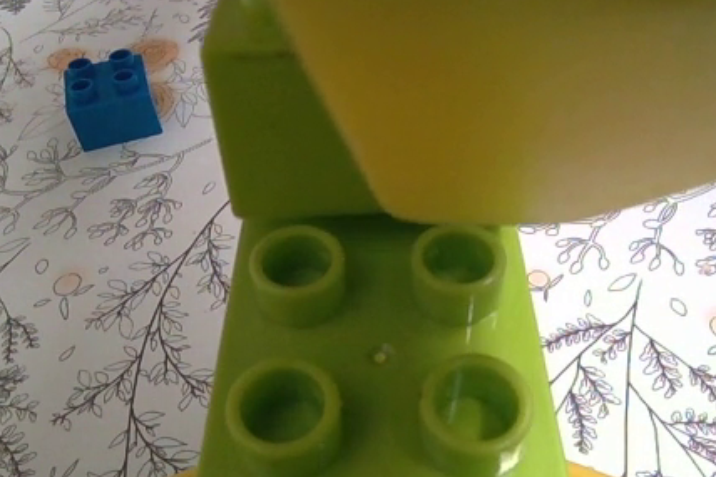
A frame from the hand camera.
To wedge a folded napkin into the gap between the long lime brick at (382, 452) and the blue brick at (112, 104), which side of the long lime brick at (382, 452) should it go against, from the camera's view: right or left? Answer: left
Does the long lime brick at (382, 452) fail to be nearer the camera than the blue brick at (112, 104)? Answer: no
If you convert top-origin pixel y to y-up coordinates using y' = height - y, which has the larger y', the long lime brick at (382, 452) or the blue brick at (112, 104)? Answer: the blue brick
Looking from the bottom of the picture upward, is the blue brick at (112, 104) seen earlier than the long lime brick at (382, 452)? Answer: no
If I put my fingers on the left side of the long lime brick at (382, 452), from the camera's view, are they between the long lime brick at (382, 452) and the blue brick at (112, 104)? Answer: yes
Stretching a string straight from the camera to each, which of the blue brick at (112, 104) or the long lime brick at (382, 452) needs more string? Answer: the blue brick
